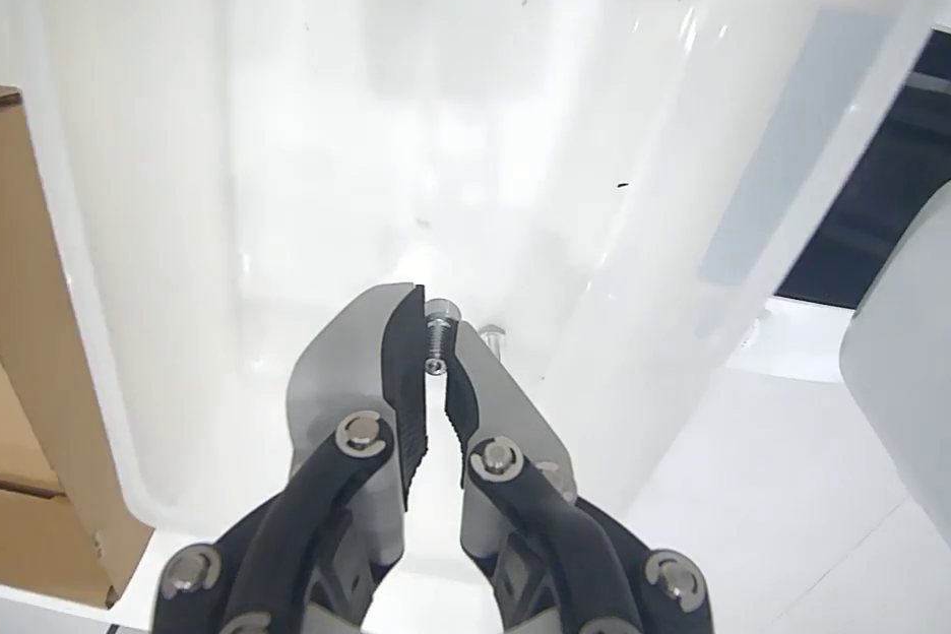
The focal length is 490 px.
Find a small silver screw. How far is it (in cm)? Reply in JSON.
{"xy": [441, 312], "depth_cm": 13.9}
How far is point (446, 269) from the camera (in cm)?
23.5
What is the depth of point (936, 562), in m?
1.44
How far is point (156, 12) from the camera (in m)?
0.18
